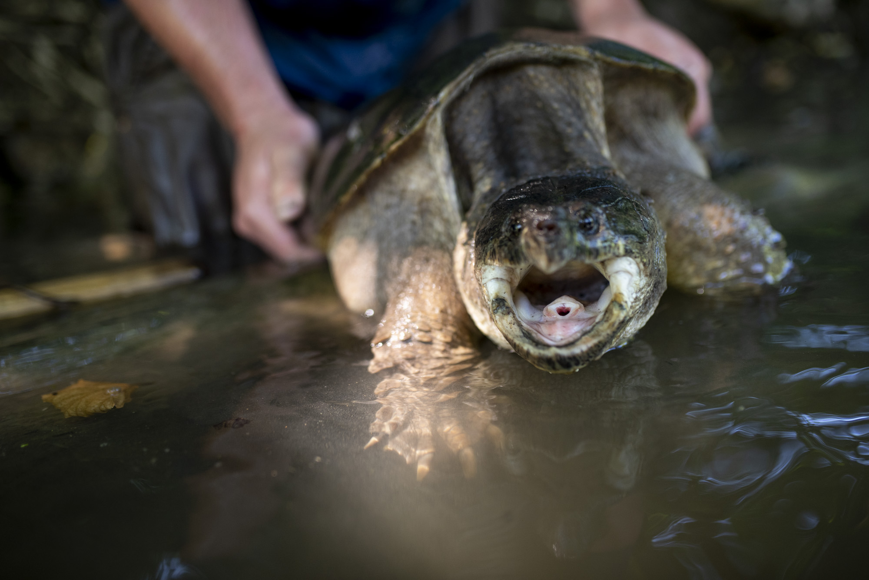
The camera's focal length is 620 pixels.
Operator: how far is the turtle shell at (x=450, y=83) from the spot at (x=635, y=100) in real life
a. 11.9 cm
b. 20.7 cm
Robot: b. 20.7 cm
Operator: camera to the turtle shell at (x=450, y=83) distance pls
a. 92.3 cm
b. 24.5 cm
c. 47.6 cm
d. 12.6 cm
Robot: c. 47.6 cm
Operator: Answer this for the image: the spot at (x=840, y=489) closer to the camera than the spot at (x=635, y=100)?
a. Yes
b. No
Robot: a. Yes
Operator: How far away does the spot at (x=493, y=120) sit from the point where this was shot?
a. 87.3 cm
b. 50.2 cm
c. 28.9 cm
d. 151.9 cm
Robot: b. 50.2 cm
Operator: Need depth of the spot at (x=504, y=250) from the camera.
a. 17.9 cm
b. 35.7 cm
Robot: b. 35.7 cm
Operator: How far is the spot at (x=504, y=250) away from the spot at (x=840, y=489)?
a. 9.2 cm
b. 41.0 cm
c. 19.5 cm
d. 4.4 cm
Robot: c. 19.5 cm
